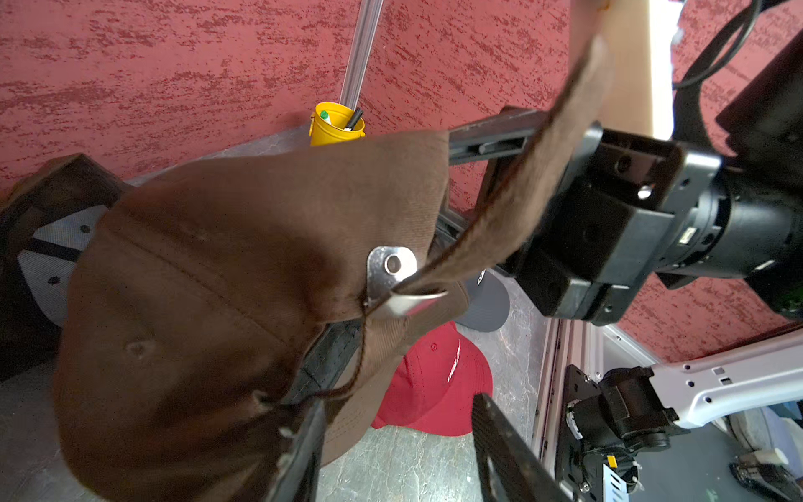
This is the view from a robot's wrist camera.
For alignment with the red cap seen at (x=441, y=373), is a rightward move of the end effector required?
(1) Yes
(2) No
(1) Yes
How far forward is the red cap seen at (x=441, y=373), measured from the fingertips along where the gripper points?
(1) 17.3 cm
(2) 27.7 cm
(1) 17.3 cm
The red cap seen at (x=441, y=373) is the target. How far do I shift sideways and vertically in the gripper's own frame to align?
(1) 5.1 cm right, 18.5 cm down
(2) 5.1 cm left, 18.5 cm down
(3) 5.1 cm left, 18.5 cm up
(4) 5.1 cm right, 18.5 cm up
(1) 5.1 cm right, 18.5 cm down
